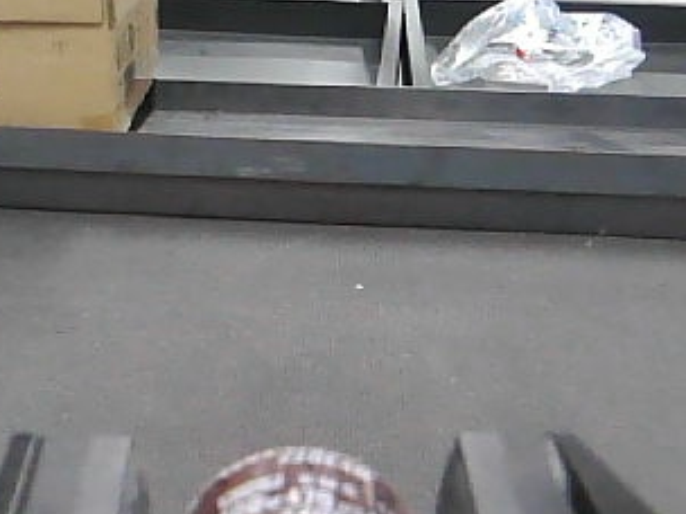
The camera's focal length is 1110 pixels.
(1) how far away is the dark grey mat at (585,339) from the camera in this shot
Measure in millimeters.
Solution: Somewhere near 780 millimeters.
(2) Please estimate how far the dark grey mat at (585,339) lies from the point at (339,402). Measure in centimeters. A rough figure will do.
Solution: roughly 19 centimeters
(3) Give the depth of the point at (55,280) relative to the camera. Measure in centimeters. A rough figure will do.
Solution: Looks like 83 centimeters.
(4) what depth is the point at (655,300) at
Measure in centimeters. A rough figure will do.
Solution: Around 83 centimeters.
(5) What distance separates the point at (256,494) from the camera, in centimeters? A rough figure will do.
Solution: Somewhere near 11 centimeters.
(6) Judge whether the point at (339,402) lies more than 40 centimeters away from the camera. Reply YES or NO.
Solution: YES
